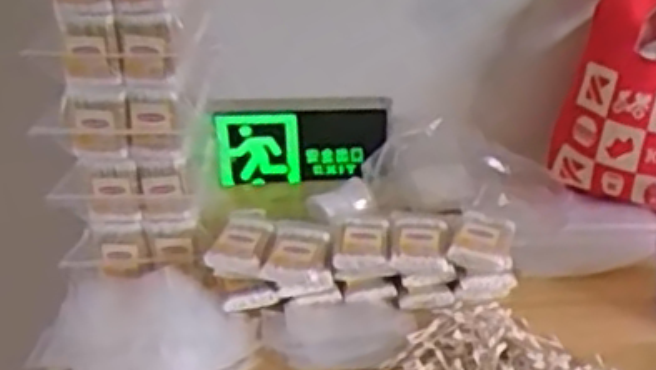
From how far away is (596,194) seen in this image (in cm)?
108.8

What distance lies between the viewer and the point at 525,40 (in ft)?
3.713

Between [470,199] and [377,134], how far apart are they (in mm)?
190

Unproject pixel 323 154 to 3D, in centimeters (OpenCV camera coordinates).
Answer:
(-0.5, -3.8, 119.0)

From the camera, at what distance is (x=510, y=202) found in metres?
0.996

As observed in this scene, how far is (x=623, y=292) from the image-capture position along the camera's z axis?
980 millimetres

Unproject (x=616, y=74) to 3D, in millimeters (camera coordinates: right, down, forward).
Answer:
(313, -119, 1023)

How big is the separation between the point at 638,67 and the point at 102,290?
60.8 cm

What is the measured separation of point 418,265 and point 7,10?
1.653 feet

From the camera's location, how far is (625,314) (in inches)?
37.26

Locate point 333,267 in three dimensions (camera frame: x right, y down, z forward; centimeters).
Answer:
(0.6, 8.4, 95.8)

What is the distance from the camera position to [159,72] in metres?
0.957

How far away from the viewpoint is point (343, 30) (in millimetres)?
1196

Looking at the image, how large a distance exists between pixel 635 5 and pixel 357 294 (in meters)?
0.437

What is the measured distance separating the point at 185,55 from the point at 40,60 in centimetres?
17.0

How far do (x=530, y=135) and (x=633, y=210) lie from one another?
231mm

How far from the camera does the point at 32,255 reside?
49.29 inches

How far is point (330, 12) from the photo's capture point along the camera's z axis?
1.177 metres
